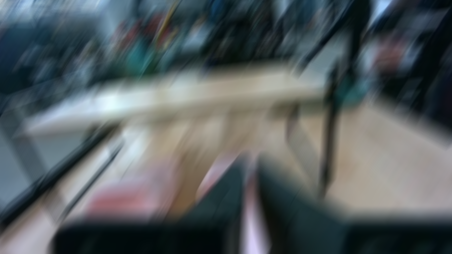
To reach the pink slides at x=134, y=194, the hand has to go left.
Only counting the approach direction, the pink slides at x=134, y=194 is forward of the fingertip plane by 203 mm.
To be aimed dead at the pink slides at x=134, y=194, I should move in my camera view down.
